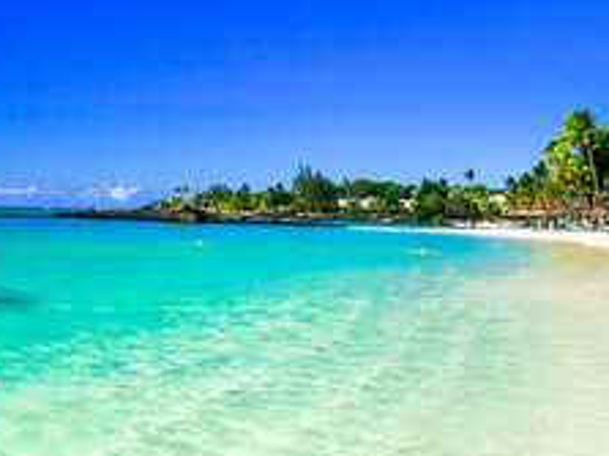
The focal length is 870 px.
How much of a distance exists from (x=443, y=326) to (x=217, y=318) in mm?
3947

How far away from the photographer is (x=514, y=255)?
32.2 metres

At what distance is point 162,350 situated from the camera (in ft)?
36.6

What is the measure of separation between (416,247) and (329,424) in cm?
3476

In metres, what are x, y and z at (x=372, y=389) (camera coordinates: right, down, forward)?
(0.67, 1.52, 8.22)

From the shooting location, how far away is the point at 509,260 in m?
28.8

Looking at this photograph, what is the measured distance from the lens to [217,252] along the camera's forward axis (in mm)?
38006

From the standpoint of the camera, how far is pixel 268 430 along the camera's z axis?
269 inches

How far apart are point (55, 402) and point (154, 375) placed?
1.39 meters

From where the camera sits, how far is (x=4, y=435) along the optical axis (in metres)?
7.11

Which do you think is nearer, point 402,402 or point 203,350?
point 402,402

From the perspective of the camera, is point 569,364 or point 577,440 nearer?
point 577,440

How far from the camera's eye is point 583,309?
45.0ft

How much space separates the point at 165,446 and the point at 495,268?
63.8 ft

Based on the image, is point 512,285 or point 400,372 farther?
point 512,285

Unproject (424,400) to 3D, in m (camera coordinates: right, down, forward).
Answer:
(1.08, 1.52, 7.65)

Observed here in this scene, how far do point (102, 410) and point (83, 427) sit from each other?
574mm

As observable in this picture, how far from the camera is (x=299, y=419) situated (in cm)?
713

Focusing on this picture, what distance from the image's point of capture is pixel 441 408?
7290mm

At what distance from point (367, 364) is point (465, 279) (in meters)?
12.0

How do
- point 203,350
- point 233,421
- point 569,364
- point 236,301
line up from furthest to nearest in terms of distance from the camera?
point 236,301
point 203,350
point 569,364
point 233,421

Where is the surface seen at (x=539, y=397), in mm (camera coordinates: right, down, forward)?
(2069, 1489, 7447)

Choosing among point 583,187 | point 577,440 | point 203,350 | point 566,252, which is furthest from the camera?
point 583,187
